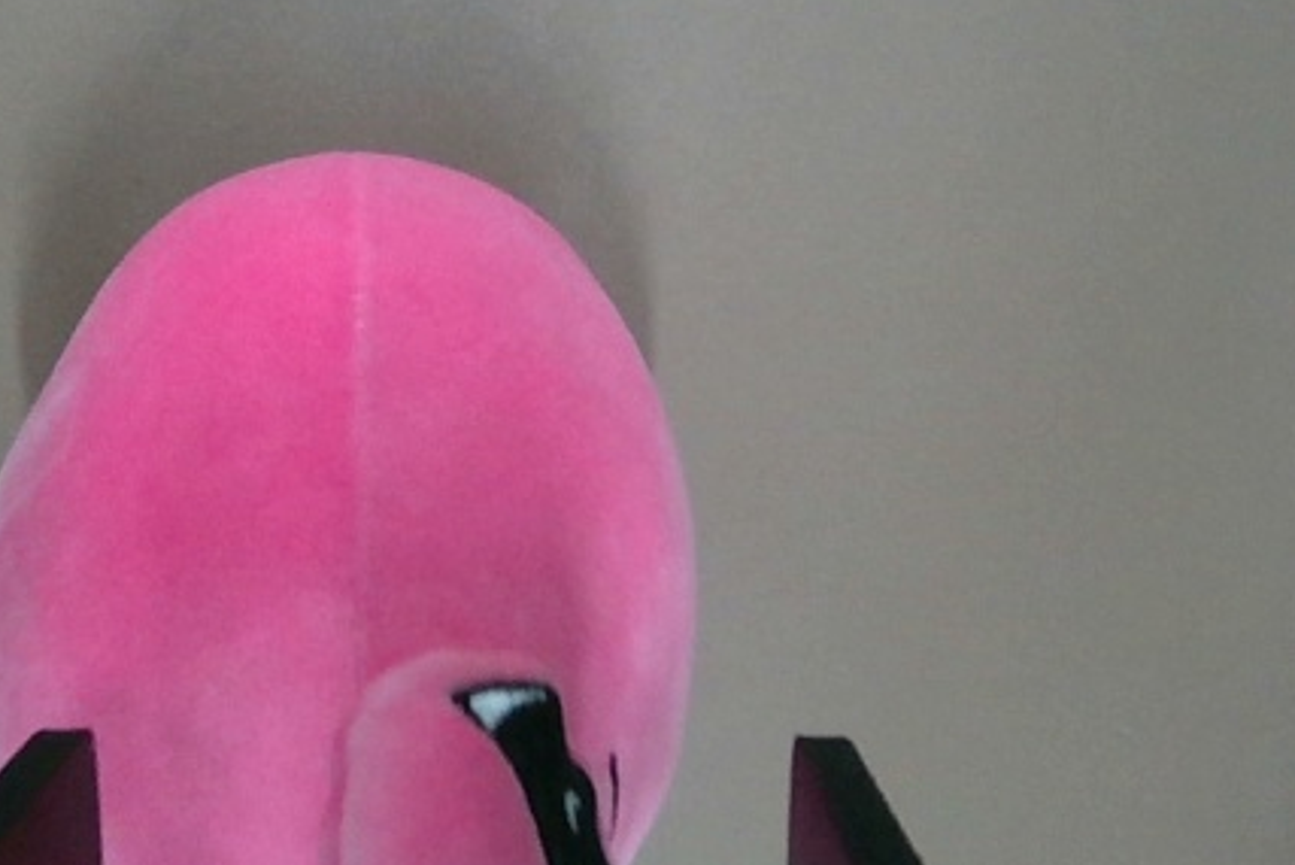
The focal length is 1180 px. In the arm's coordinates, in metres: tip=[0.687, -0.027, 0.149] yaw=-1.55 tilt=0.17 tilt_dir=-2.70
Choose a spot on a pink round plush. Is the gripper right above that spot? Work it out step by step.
Pink round plush: pixel (341, 474)
Spot straight below the gripper: (447, 809)
Error right in the picture ≈ -0.013 m
Error up in the picture ≈ 0.042 m
Picture right, in the arm's axes = (cos(yaw), sin(yaw)) = (cos(-1.55), sin(-1.55)) = (0.021, -1.000)
Picture up, in the arm's axes = (-sin(yaw), cos(yaw)) = (1.000, 0.021)
Move = error right × picture right + error up × picture up = -0.013 × (0.021, -1.000) + 0.042 × (1.000, 0.021) = (0.042, 0.014) m
Goal = tip + move = (0.687, -0.027) + (0.042, 0.014) = (0.729, -0.013) m
Length of the move = √(0.042² + 0.014²) = 0.044 m
Lined up (within 0.02 m)? 0.044 ≥ 0.02, so no
